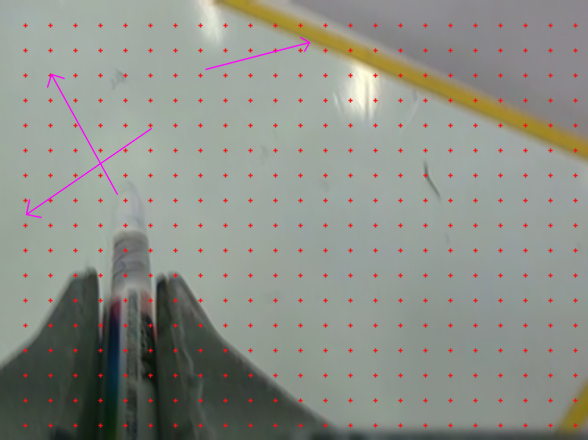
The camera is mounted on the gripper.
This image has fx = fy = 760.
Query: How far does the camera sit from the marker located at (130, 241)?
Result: About 16.7 centimetres
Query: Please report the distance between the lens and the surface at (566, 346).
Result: About 27.6 centimetres
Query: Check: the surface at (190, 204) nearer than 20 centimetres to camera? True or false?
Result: False
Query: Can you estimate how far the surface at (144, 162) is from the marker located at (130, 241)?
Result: About 15.0 centimetres
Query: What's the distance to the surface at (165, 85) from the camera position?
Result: About 30.6 centimetres
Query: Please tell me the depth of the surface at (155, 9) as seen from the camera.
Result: About 30.4 centimetres
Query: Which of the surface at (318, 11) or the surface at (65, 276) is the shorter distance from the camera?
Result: The surface at (65, 276)
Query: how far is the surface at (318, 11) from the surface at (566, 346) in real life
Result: About 53.9 centimetres
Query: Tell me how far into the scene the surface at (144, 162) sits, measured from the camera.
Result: About 31.2 centimetres
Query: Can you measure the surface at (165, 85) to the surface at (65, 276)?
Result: About 9.8 centimetres
